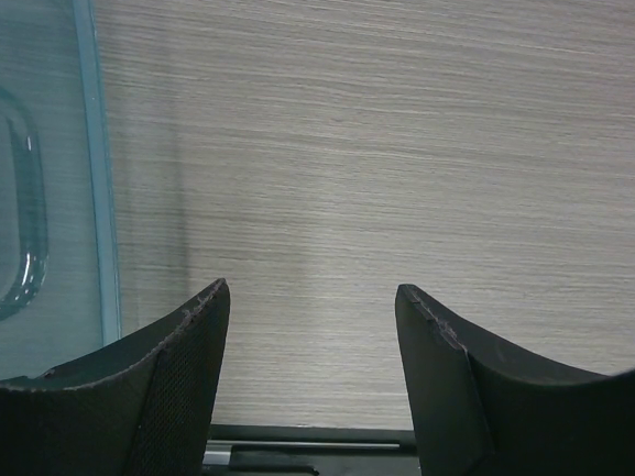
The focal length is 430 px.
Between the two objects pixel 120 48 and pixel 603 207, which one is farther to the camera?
pixel 603 207

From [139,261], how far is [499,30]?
1.146 ft

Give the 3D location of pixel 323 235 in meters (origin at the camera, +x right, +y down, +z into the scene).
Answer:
(0.004, -0.002, 0.343)

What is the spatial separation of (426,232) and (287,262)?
115 mm

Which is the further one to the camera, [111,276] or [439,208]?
[439,208]

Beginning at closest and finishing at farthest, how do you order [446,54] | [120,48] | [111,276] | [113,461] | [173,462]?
[113,461] → [173,462] → [111,276] → [120,48] → [446,54]

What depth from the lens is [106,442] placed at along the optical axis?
0.062m

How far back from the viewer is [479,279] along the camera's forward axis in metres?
0.355

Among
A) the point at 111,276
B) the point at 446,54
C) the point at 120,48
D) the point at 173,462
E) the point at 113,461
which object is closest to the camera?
the point at 113,461

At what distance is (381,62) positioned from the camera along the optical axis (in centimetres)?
35.0

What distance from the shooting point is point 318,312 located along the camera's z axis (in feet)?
1.122

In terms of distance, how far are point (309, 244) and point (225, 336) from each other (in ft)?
0.660

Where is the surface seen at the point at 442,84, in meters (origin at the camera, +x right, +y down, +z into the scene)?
(0.104, -0.127, 0.355)

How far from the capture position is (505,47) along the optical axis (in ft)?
1.185

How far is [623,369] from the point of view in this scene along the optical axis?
37.0 cm

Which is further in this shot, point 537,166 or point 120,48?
point 537,166

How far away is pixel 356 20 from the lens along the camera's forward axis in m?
0.349

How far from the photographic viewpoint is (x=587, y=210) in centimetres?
36.6

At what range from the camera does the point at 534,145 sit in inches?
14.24

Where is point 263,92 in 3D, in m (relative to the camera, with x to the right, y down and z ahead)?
(-0.042, -0.114, 0.341)

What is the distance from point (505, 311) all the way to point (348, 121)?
20.5 cm

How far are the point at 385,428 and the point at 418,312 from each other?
26.5 cm

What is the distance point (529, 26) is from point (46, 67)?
39.0 cm
